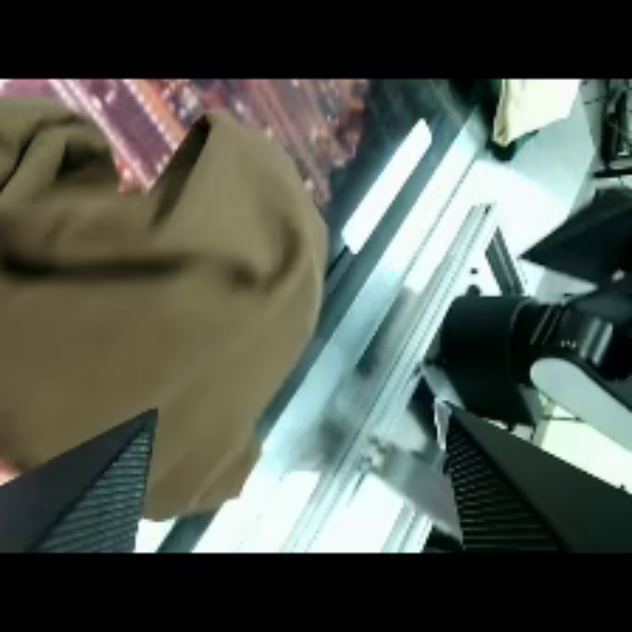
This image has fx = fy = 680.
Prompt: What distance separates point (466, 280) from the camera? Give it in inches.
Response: 27.6 inches.

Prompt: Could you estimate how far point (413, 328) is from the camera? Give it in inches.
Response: 25.9 inches.

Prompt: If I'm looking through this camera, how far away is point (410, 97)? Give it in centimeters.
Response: 65.1 centimeters.

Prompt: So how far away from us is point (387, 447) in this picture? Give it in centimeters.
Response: 58.4 centimeters.

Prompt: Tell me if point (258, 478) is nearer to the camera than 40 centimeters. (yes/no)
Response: No.

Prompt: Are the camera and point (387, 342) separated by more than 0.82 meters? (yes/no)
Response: No.

